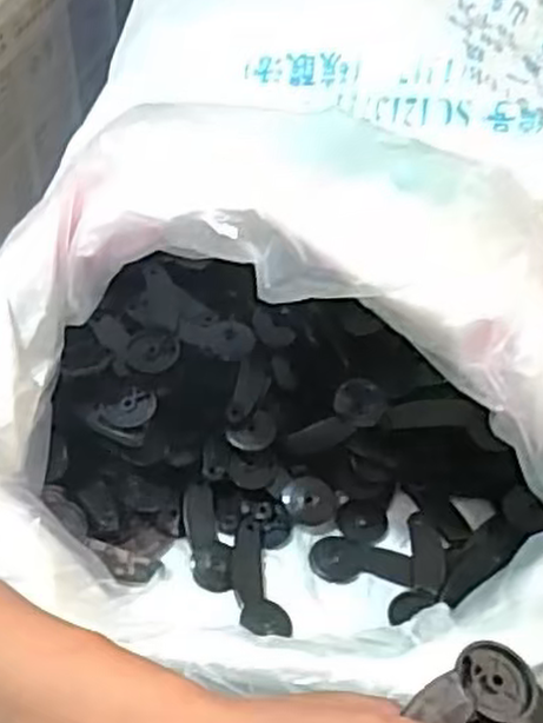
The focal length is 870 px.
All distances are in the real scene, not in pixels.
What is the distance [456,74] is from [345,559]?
301mm

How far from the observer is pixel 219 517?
591 millimetres

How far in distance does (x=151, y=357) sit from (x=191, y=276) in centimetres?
7.0

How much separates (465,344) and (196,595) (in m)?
0.261

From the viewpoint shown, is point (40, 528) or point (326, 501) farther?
point (326, 501)

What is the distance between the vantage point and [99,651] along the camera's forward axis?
12.82 inches

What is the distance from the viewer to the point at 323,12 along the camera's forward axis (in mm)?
604

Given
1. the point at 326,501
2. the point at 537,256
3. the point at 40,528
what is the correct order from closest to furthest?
the point at 537,256 → the point at 40,528 → the point at 326,501

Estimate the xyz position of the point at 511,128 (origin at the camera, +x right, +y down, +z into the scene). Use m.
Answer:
(0.136, -0.131, 0.564)

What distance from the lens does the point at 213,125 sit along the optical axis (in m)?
0.432

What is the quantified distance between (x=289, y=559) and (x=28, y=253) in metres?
0.259

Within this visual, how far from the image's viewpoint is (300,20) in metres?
0.613

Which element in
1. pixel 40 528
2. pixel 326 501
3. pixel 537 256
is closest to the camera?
pixel 537 256

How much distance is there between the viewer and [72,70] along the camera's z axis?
4.079ft

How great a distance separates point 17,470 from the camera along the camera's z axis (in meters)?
0.514

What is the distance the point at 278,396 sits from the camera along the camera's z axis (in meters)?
0.592

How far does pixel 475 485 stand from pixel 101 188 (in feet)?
0.979

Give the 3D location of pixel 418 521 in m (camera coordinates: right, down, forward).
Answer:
(0.094, 0.106, 0.579)

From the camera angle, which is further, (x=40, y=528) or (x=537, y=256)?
(x=40, y=528)

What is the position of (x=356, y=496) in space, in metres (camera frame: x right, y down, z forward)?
(0.055, 0.091, 0.585)

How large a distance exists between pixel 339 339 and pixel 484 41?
0.193 m

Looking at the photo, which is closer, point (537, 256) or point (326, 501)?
point (537, 256)

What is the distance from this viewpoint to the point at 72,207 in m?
0.461
